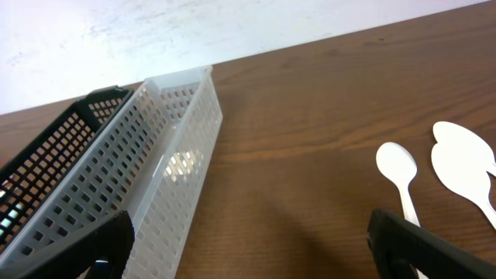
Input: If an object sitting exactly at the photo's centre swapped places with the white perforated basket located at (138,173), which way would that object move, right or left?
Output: left
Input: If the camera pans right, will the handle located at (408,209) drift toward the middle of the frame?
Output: yes
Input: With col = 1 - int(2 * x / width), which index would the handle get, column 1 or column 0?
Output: column 0
